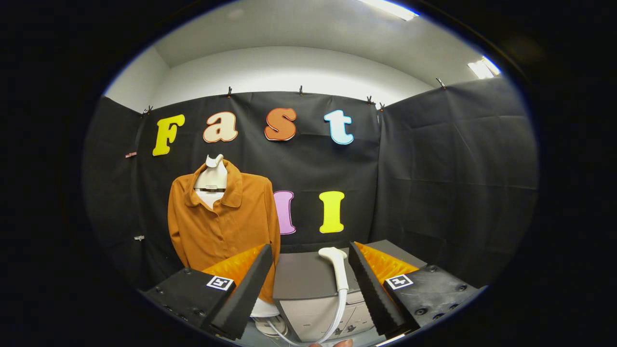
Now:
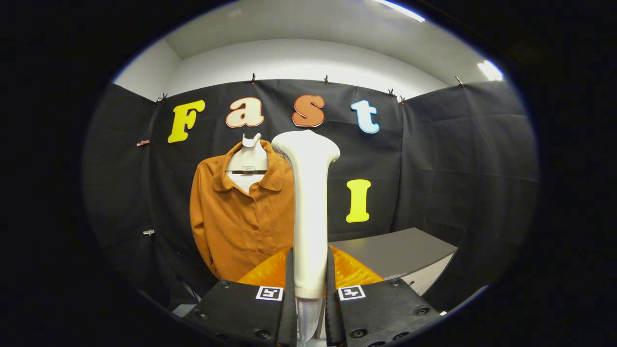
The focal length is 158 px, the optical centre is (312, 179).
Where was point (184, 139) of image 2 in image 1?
[167, 152]
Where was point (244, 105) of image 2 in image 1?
[219, 119]
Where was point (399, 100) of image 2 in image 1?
[378, 107]
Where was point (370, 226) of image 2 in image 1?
[346, 236]
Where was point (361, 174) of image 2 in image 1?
[334, 186]
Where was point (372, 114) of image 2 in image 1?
[346, 125]
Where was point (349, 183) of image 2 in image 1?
[321, 195]
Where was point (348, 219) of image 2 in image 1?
[321, 229]
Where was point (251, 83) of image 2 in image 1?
[227, 96]
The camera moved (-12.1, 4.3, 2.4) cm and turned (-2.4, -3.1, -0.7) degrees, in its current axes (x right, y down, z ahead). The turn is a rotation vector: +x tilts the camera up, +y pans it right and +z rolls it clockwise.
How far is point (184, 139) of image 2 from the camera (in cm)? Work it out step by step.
Match in image 1: (167, 152)
Lens distortion: too large to triangulate
Depth ≈ 71.5 cm
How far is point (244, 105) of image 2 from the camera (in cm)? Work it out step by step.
Match in image 1: (219, 119)
Lens distortion: too large to triangulate
Depth ≈ 81.3 cm
